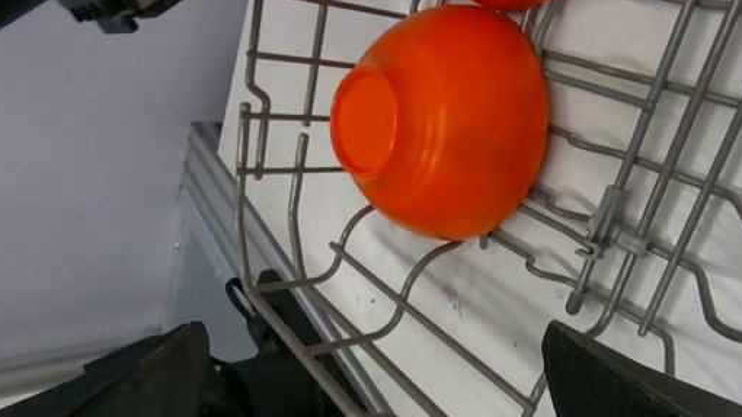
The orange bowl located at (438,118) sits 10.7 centimetres from the gripper's fingertips.
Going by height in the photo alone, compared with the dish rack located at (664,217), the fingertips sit lower.
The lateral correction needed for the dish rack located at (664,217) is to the right.
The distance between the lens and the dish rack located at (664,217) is 21.4 centimetres.
